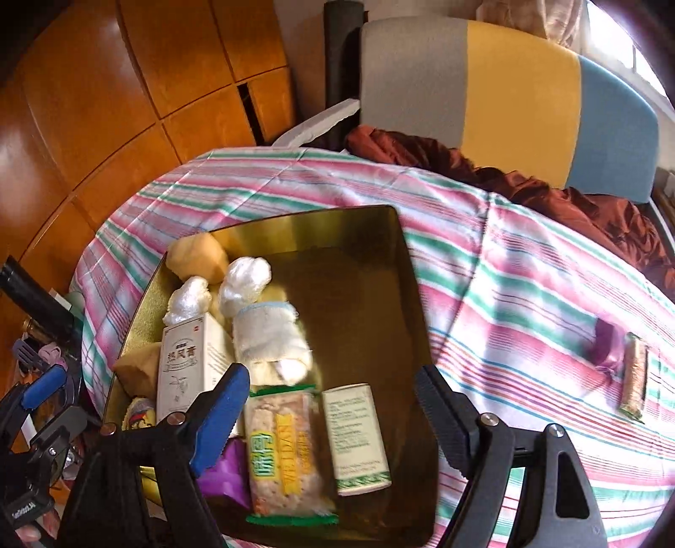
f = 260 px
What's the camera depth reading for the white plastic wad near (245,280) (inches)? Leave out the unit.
9.5
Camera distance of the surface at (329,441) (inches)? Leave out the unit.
5.7
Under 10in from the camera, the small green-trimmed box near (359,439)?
Yes.
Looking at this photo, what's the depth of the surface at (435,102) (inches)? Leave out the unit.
24.0
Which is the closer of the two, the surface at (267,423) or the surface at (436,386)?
surface at (436,386)
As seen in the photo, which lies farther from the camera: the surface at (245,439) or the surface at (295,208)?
surface at (295,208)
